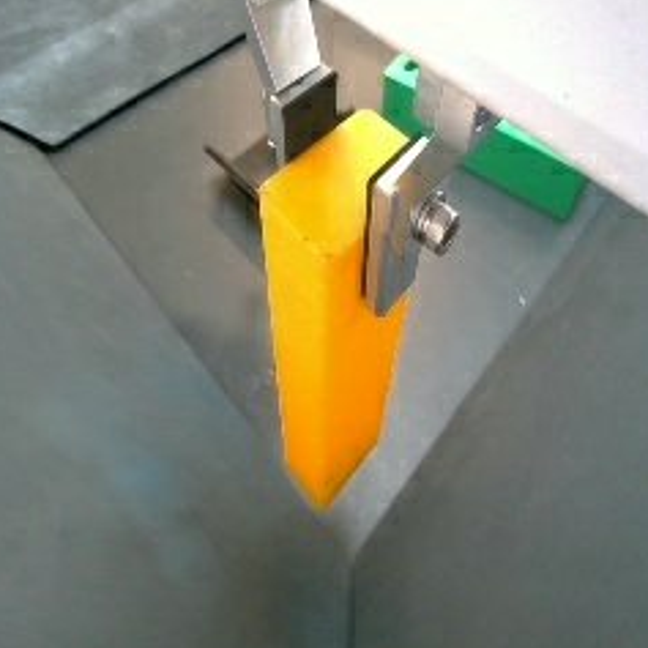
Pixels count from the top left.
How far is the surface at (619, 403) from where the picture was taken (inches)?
9.5 in
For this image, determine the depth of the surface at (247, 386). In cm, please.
36.5 cm
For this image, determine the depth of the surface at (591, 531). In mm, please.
197 mm
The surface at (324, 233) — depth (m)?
0.120 m
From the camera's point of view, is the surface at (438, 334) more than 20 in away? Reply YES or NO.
NO
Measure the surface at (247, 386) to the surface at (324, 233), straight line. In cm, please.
26.0 cm
